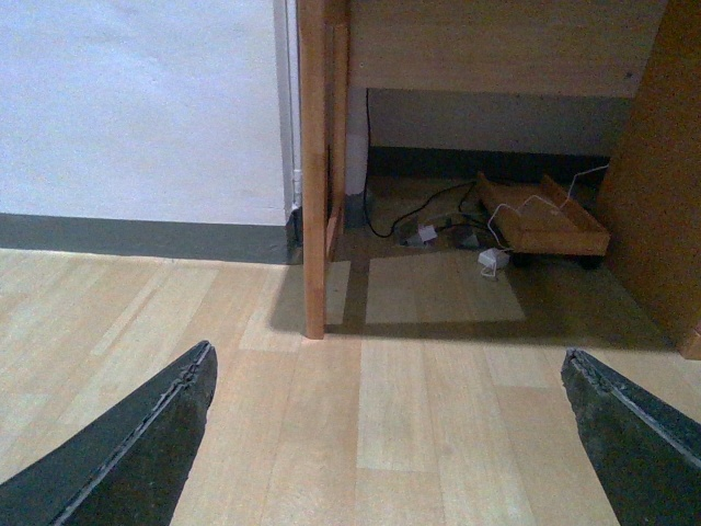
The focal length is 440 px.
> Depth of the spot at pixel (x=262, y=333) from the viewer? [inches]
Its depth is about 35.1 in.
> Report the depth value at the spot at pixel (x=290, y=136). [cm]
Around 105.7 cm.
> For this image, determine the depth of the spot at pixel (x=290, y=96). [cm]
Estimated at 99.8 cm.
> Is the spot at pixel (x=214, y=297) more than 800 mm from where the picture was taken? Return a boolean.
True
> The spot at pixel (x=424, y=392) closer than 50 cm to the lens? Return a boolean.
False
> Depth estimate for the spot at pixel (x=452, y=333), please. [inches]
About 35.4 in from the camera.
